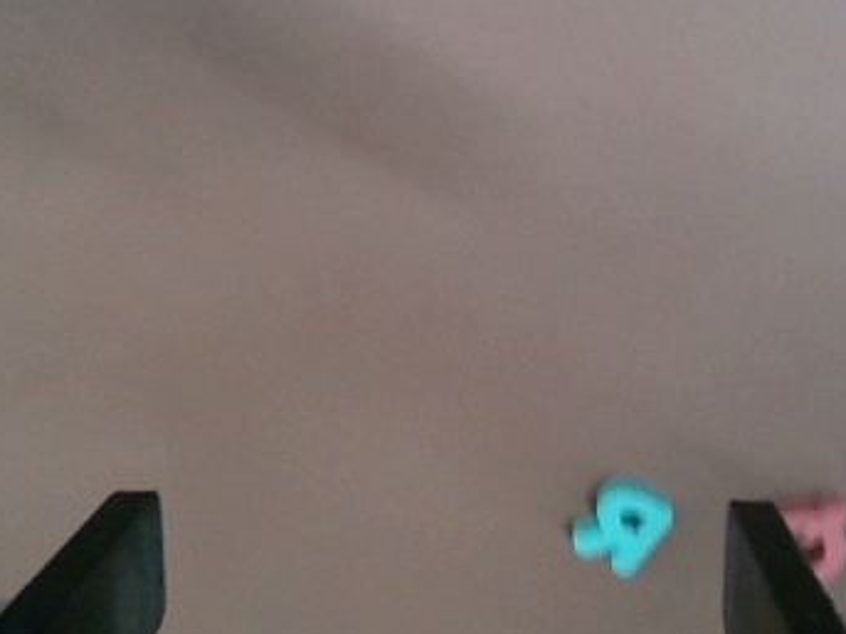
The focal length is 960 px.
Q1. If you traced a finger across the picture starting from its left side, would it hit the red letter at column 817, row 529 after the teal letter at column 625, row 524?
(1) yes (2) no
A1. (1) yes

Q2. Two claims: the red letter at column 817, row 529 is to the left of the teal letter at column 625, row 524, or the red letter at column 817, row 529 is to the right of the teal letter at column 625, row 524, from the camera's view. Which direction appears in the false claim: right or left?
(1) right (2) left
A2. (2) left

